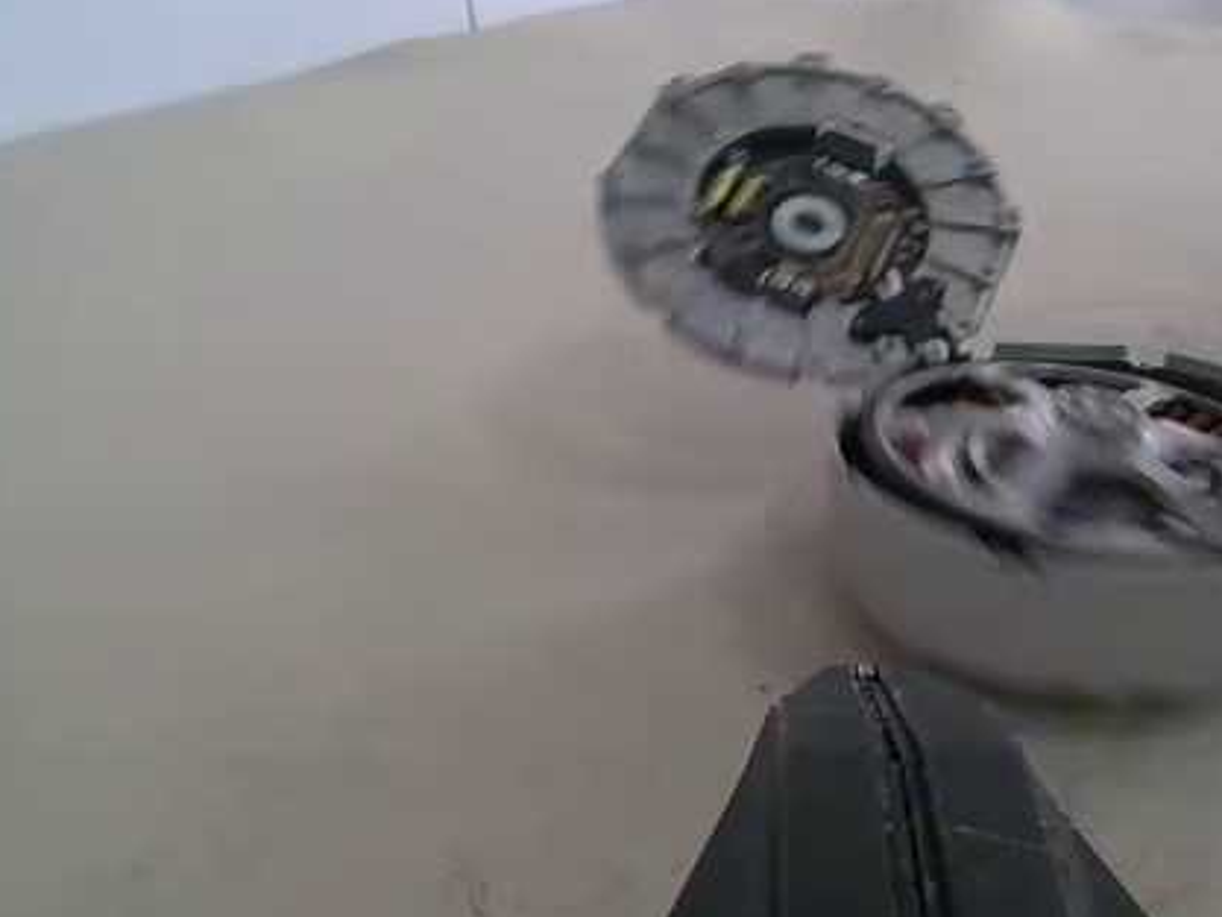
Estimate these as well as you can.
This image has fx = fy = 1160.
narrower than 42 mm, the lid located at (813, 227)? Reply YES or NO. NO
